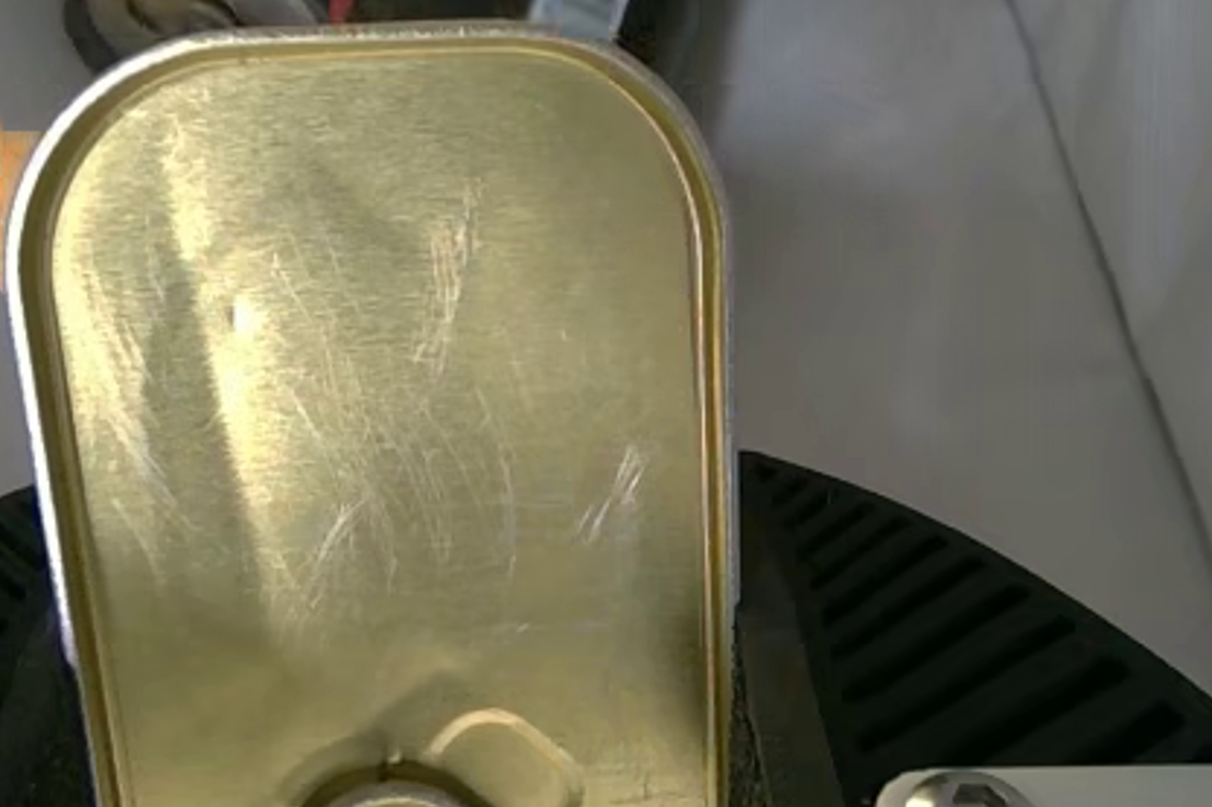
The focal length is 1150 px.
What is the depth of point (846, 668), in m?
0.08
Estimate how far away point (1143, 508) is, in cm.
21.5
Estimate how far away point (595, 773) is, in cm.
9.4
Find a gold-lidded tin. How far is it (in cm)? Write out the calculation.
Location: (371, 316)
Endpoints: (60, 587), (732, 559)
Span in the image = √((732 − 60)² + (587 − 559)²) = 673 px
Real span ≈ 5.3 cm
Depth = focal length × real span ÷ span in the image = 1150 × 5.3 ÷ 673 = 9.1 cm
